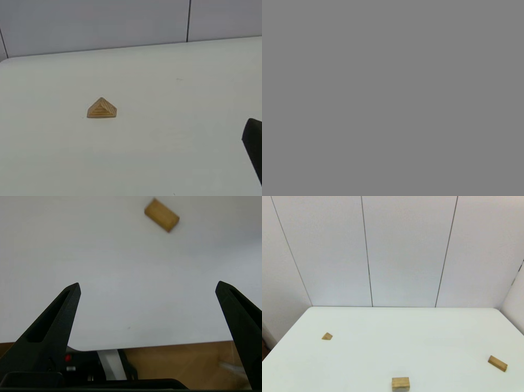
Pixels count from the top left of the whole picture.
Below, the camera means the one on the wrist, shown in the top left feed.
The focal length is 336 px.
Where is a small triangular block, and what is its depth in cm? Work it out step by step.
Pixel: (101, 109)
Opposite edges: (89, 107), (115, 107)
Apparent span = 115 - 89 = 26 px
Actual span: about 4.2 cm
Distance from the camera = focal length * actual span / apparent span = 336 * 4.2 / 26 = 54.3 cm
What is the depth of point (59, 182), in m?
0.44
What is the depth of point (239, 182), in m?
0.42
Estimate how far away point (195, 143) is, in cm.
47.9
